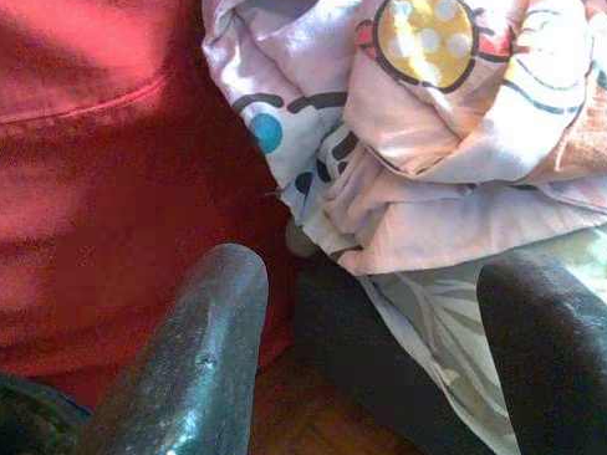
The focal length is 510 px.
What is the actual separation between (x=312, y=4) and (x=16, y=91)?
0.657 ft

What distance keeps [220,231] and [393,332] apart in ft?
0.645

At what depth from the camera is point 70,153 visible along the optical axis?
0.337m

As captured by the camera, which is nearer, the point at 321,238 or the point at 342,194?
the point at 342,194

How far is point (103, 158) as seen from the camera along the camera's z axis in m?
0.359

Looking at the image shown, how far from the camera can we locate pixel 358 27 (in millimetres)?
320

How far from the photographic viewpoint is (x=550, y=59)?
10.97 inches

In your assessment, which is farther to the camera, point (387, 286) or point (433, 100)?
point (387, 286)

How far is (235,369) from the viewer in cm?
7.1

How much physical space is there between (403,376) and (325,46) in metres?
0.306

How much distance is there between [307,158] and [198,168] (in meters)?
0.119

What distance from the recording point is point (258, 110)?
33.5 cm

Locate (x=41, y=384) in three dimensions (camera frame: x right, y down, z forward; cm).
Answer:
(-20.8, 12.5, 40.5)

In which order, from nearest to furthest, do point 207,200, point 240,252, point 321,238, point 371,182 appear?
point 240,252, point 371,182, point 321,238, point 207,200

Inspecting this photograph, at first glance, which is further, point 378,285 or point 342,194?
point 378,285

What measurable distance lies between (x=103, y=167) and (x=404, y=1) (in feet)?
0.760

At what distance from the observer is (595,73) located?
0.970 feet

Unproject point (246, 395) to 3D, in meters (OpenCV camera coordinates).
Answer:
(-0.009, 0.027, 0.079)

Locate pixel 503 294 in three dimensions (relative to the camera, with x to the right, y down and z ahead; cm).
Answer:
(3.7, 1.2, 9.1)

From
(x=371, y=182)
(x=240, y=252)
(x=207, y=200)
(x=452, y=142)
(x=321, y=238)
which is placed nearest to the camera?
(x=240, y=252)

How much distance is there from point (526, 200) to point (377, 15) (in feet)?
0.489

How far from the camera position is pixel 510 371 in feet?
0.290

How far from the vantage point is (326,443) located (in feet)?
2.031
